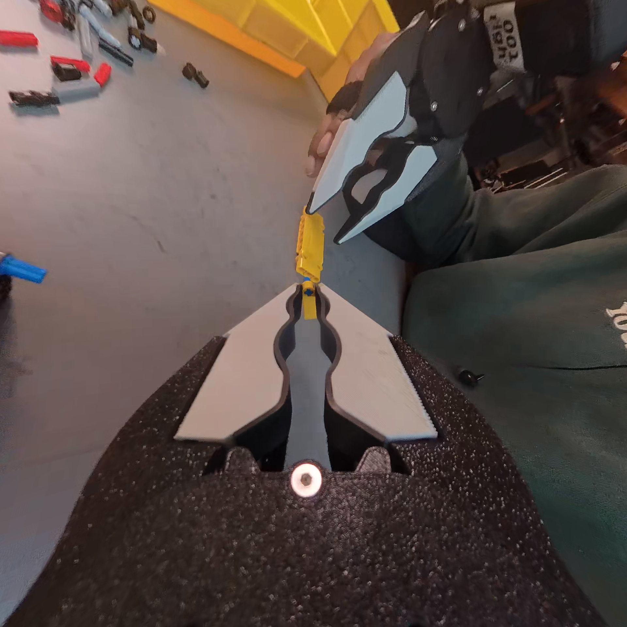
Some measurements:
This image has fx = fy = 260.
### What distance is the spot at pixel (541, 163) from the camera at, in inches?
It's about 132.5 in away.

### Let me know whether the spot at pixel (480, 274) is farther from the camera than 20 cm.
Yes.

